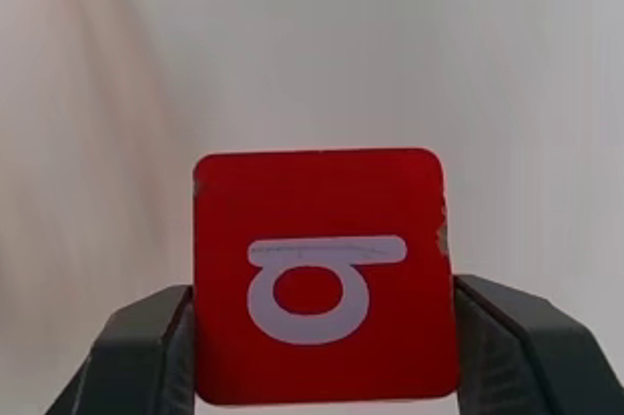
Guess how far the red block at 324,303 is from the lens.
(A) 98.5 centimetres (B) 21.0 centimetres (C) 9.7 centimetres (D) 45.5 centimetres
(C)
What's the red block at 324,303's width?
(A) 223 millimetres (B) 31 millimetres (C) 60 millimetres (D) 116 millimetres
(B)
